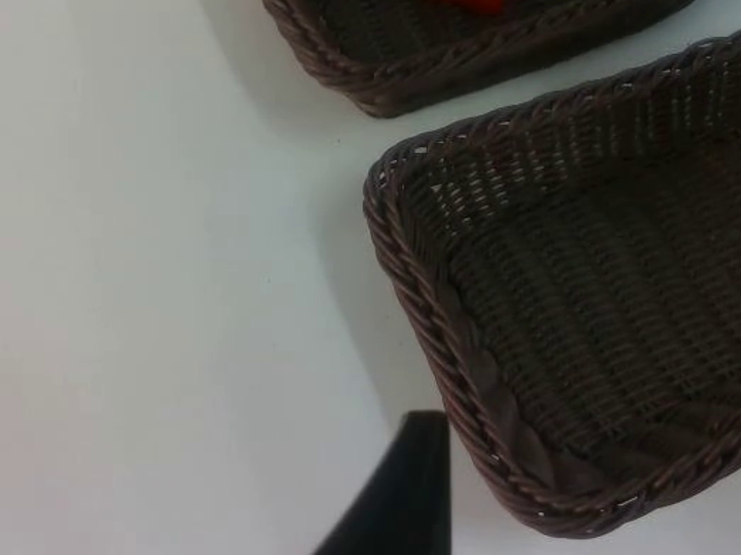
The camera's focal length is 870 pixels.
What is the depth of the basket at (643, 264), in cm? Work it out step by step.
Actual size ≈ 19.5 cm
Opposite edges: (613, 78), (740, 466)
Size in pixels = √((740 − 613)² + (466 − 78)²) = 408 px
Distance from the camera = focal length × actual size / size in pixels = 870 × 19.5 / 408 = 41.6 cm
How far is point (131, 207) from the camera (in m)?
0.45
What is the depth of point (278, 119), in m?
0.48
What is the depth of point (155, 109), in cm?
47.7
